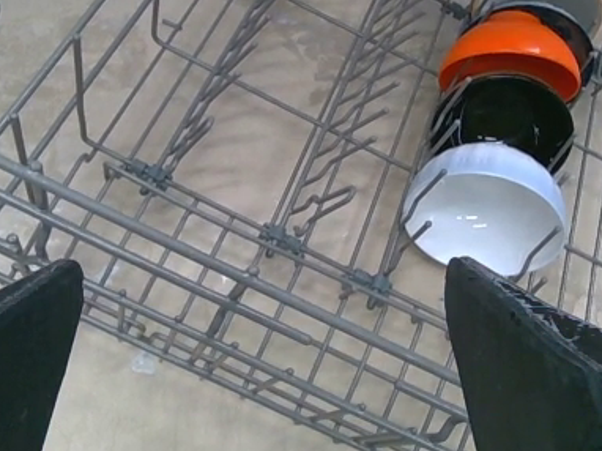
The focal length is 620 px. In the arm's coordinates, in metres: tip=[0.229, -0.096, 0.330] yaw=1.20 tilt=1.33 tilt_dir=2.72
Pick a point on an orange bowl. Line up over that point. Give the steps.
Orange bowl: at (511, 44)
Going straight down, the gripper lands at: (178, 419)
Error right in the picture ~ 0.219 m
Error up in the picture ~ 0.257 m
Picture right, in the arm's axes = (cos(yaw), sin(yaw)) = (cos(1.20), sin(1.20)) = (0.362, 0.932)
Picture up, in the arm's axes = (-sin(yaw), cos(yaw)) = (-0.932, 0.362)
Move = error right * picture right + error up * picture up = 0.219 * (0.362, 0.932) + 0.257 * (-0.932, 0.362) = (-0.160, 0.297) m
Target = tip + move = (0.229, -0.096) + (-0.160, 0.297) = (0.069, 0.201) m
Length of the move = sqrt((-0.160)**2 + 0.297**2) = 0.337 m
Lined up to begin with (within 0.02 m)? 0.337 >= 0.02, so no
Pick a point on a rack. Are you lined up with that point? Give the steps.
Rack: at (213, 144)
Going straight down, the gripper lands at: (178, 419)
Error right in the picture ~ 0.010 m
Error up in the picture ~ 0.217 m
Picture right, in the arm's axes = (cos(yaw), sin(yaw)) = (cos(1.20), sin(1.20)) = (0.362, 0.932)
Picture up, in the arm's axes = (-sin(yaw), cos(yaw)) = (-0.932, 0.362)
Move = error right * picture right + error up * picture up = 0.010 * (0.362, 0.932) + 0.217 * (-0.932, 0.362) = (-0.199, 0.088) m
Target = tip + move = (0.229, -0.096) + (-0.199, 0.088) = (0.030, -0.008) m
Length of the move = sqrt((-0.199)**2 + 0.088**2) = 0.218 m
Lined up (within 0.02 m)? 0.218 >= 0.02, so no
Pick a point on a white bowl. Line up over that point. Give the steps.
White bowl: at (494, 204)
Going straight down, the gripper lands at: (178, 419)
Error right in the picture ~ 0.211 m
Error up in the picture ~ 0.144 m
Picture right, in the arm's axes = (cos(yaw), sin(yaw)) = (cos(1.20), sin(1.20)) = (0.362, 0.932)
Picture up, in the arm's axes = (-sin(yaw), cos(yaw)) = (-0.932, 0.362)
Move = error right * picture right + error up * picture up = 0.211 * (0.362, 0.932) + 0.144 * (-0.932, 0.362) = (-0.058, 0.249) m
Target = tip + move = (0.229, -0.096) + (-0.058, 0.249) = (0.171, 0.153) m
Length of the move = sqrt((-0.058)**2 + 0.249**2) = 0.256 m
Lined up to begin with (within 0.02 m)? 0.256 >= 0.02, so no
